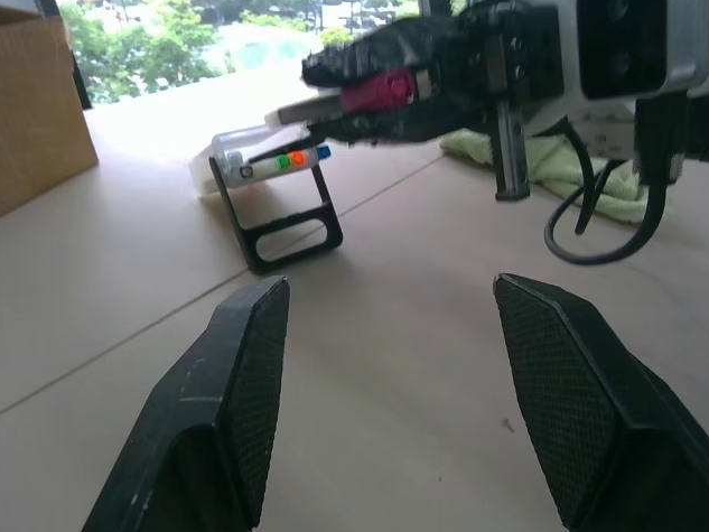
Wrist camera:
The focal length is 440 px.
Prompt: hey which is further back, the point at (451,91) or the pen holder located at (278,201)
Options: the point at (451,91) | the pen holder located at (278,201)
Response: the pen holder located at (278,201)

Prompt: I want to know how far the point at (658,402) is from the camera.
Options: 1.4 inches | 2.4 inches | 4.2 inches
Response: 2.4 inches

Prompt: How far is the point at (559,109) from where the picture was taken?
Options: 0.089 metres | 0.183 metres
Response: 0.183 metres

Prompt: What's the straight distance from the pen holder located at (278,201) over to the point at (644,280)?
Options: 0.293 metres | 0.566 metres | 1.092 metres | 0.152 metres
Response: 0.293 metres

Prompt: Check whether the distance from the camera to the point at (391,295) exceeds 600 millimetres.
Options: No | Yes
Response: No

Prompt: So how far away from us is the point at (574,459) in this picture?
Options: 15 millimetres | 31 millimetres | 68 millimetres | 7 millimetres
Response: 68 millimetres

